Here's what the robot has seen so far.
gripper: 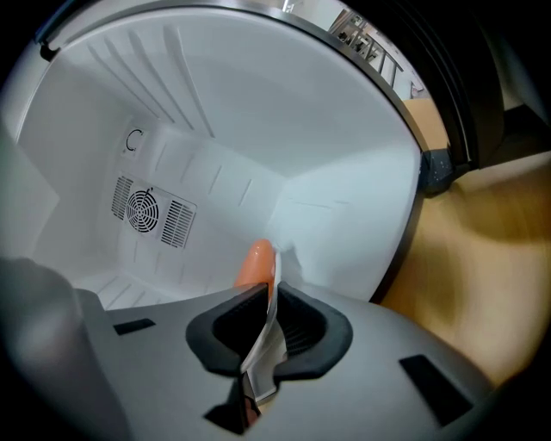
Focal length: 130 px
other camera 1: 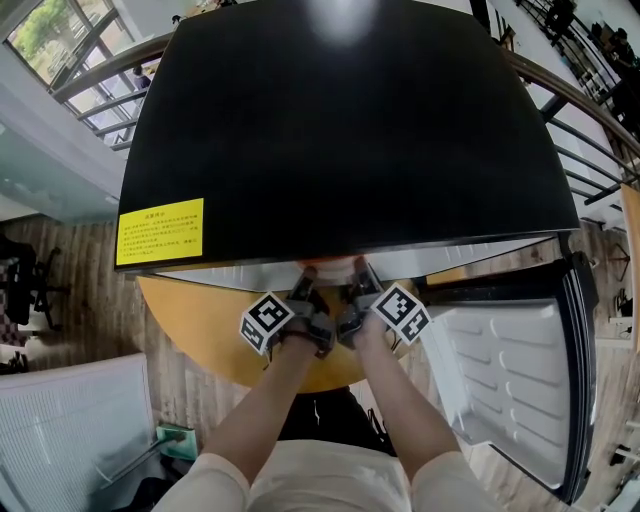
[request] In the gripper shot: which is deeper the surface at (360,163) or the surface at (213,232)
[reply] The surface at (213,232) is the more distant one.
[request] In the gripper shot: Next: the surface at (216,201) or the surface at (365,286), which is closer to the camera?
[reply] The surface at (365,286) is the nearer one.
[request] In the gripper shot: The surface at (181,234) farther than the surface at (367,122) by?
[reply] by 6.1in
